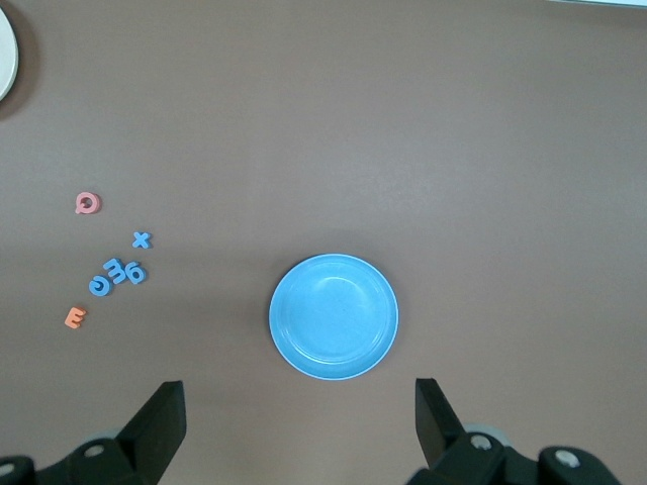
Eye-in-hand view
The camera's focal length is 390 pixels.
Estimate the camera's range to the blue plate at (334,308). Somewhere near 61.8 cm.
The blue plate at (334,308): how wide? 19.7 cm or so.
